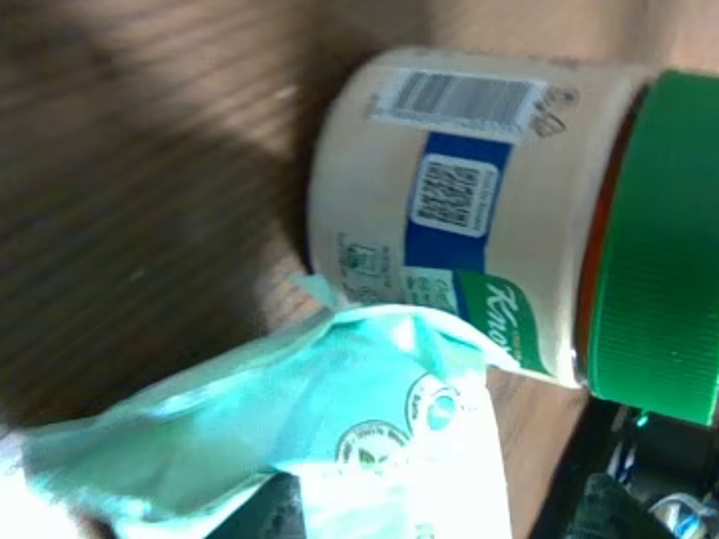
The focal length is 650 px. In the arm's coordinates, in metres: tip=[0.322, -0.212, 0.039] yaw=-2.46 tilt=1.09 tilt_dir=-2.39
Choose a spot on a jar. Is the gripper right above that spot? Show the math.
Jar: pixel (538, 187)
Going straight down, the gripper lands at: (406, 501)
Offset right in the picture ≈ 0.033 m
Offset up in the picture ≈ 0.042 m
Picture right, in the arm's axes = (cos(yaw), sin(yaw)) = (cos(-2.46), sin(-2.46)) = (-0.777, -0.630)
Picture up, in the arm's axes = (-sin(yaw), cos(yaw)) = (0.630, -0.777)
Move = offset right · picture right + offset up · picture up = 0.033 · (-0.777, -0.630) + 0.042 · (0.630, -0.777) = (0.001, -0.053) m
Goal = tip + move = (0.322, -0.212) + (0.001, -0.053) = (0.323, -0.265) m
Length of the move = √(0.001² + (-0.053)²) = 0.053 m
Lined up (within 0.02 m)? 0.053 ≥ 0.02, so no
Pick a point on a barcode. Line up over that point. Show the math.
Barcode: pixel (484, 104)
Going straight down, the gripper lands at: (406, 501)
Offset right in the picture ≈ 0.041 m
Offset up in the picture ≈ 0.053 m
Picture right, in the arm's axes = (cos(yaw), sin(yaw)) = (cos(-2.46), sin(-2.46)) = (-0.777, -0.630)
Picture up, in the arm's axes = (-sin(yaw), cos(yaw)) = (0.630, -0.777)
Move = offset right · picture right + offset up · picture up = 0.041 · (-0.777, -0.630) + 0.053 · (0.630, -0.777) = (0.002, -0.067) m
Goal = tip + move = (0.322, -0.212) + (0.002, -0.067) = (0.324, -0.279) m
Length of the move = √(0.002² + (-0.067)²) = 0.067 m
Lined up already (within 0.02 m)? 0.067 ≥ 0.02, so no
